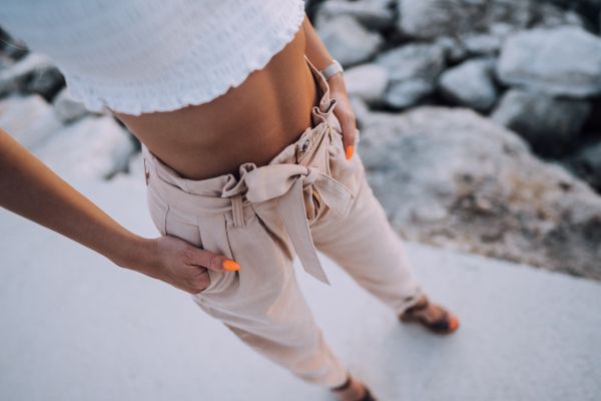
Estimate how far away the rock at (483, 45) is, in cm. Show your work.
Endpoints: (460, 42), (501, 42)
Real span: about 28.9 cm
Span in pixels = 501 - 460 = 41 px
Focal length: about 360 px
Depth = focal length * real span / span in pixels = 360 * 28.9 / 41 = 253.8 cm
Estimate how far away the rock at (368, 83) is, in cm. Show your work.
Endpoints: (343, 77), (388, 77)
Real span: about 29.9 cm
Span in pixels = 388 - 343 = 45 px
Depth = focal length * real span / span in pixels = 360 * 29.9 / 45 = 239.2 cm
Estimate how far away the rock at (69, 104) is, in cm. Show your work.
Endpoints: (59, 91), (84, 116)
Real span: about 27.1 cm
Span in pixels = sqrt((84 - 59)^2 + (116 - 91)^2) = 35 px
Depth = focal length * real span / span in pixels = 360 * 27.1 / 35 = 278.7 cm
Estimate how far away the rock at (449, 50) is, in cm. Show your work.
Endpoints: (441, 36), (460, 61)
Real span: about 22.7 cm
Span in pixels = sqrt((460 - 441)^2 + (61 - 36)^2) = 31 px
Depth = focal length * real span / span in pixels = 360 * 22.7 / 31 = 263.6 cm
